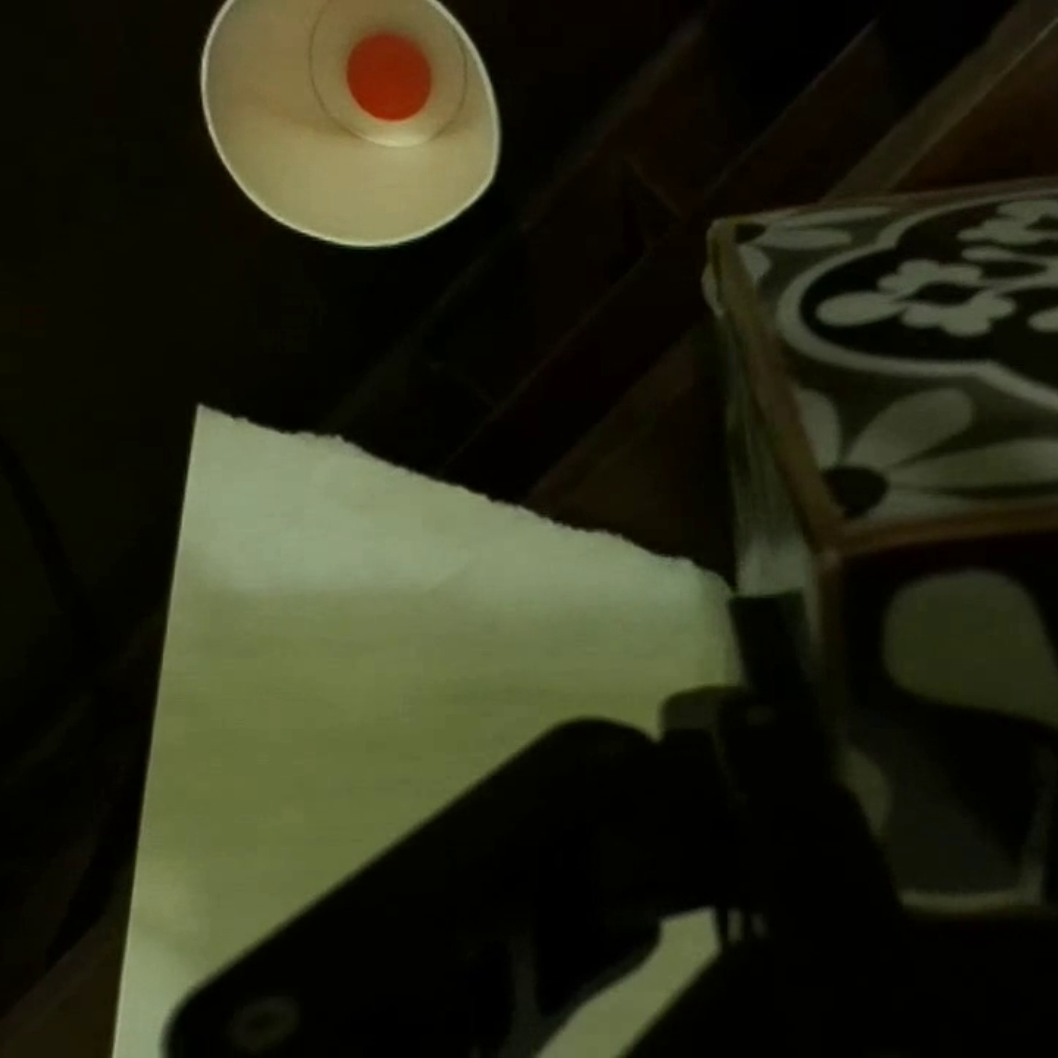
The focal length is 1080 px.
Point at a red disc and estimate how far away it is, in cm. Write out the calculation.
Pixel: (388, 68)
Opposite edges: (347, 77), (431, 77)
Size in the image = 431 - 347 = 84 px
Real size ≈ 3.1 cm
Distance from the camera = focal length * real size / size in the image = 1080 * 3.1 / 84 = 39.9 cm
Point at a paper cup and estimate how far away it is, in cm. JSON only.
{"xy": [356, 152], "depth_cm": 41.1}
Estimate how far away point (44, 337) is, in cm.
47.2
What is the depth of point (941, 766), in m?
0.124
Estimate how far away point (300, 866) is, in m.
0.274
